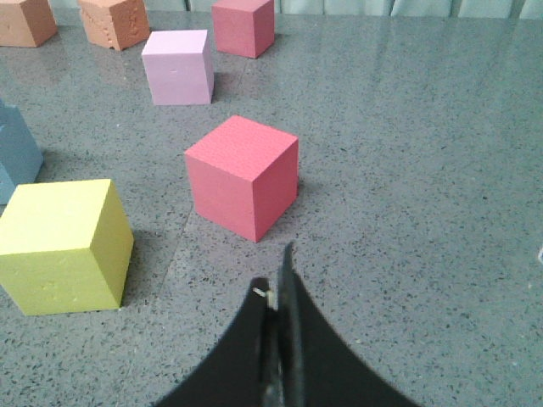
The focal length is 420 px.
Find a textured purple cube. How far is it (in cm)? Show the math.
Position in the image: (178, 64)
Endpoints: (176, 30), (178, 104)
Size in the image = √((178 - 176)² + (104 - 30)²) = 74 px
True size ≈ 8.0 cm
Depth = focal length · true size / size in the image = 420 · 8.0 / 74 = 45.4 cm
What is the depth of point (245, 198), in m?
0.286
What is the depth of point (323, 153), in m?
0.394
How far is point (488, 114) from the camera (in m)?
0.437
